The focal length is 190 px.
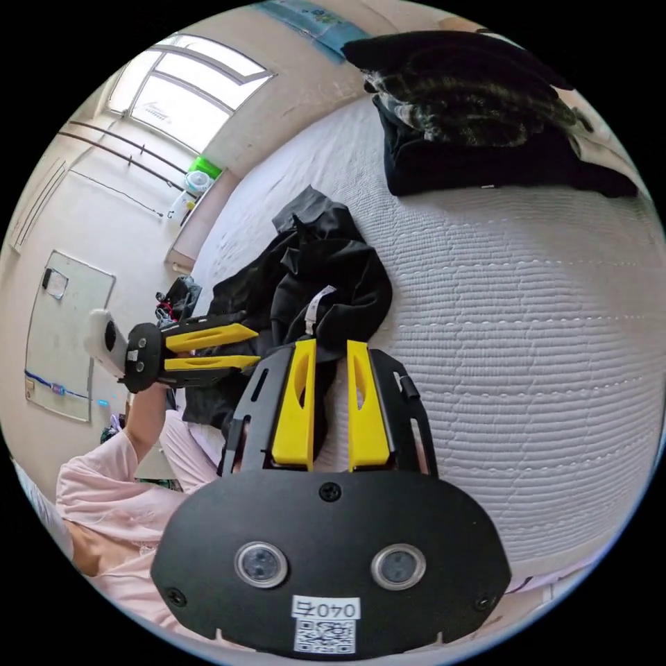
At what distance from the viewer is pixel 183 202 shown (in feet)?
4.145

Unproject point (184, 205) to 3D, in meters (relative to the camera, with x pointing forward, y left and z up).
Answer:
(1.280, 1.471, 1.315)

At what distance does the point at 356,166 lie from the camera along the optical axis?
14.63 inches

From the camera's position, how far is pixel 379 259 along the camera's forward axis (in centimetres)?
22.9

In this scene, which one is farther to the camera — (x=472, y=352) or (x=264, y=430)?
(x=472, y=352)

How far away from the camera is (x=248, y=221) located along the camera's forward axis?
722 mm

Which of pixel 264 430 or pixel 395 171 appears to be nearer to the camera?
pixel 264 430

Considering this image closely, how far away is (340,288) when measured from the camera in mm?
255

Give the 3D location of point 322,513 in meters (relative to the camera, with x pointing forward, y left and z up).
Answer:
(0.039, 0.003, -0.045)

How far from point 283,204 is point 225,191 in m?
1.684

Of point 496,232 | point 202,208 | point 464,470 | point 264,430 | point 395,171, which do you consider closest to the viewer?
point 264,430

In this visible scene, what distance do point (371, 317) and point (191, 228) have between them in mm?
1962

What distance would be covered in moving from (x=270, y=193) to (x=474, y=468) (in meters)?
1.052

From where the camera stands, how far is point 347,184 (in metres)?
0.363

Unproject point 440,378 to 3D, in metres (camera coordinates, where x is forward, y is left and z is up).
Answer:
(0.172, -0.103, -0.037)

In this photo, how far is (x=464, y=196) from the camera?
7.72 inches

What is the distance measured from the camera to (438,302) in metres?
0.193

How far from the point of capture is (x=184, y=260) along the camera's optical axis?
135.5 cm

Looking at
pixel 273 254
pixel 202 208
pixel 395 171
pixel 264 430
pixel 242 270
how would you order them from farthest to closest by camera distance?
pixel 202 208 → pixel 242 270 → pixel 273 254 → pixel 395 171 → pixel 264 430

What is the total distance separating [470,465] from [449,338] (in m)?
0.126

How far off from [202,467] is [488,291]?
34.09 inches

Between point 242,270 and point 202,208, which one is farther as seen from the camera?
point 202,208

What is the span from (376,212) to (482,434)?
0.339 meters
